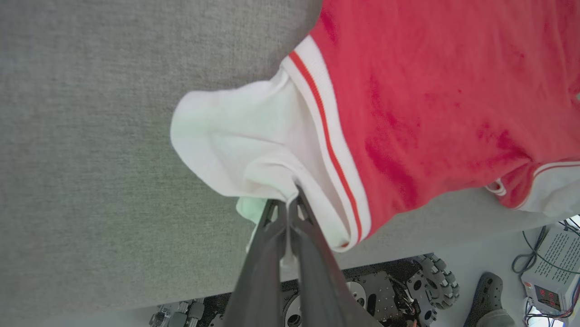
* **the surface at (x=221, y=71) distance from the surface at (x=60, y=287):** 148 millimeters.
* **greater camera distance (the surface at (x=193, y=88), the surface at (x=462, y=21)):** The surface at (x=462, y=21).
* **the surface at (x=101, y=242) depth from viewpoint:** 115 millimeters.
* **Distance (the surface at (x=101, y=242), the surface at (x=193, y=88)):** 95 millimeters.
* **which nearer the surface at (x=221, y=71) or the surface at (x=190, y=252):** The surface at (x=221, y=71).
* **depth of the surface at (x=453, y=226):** 227 millimeters.
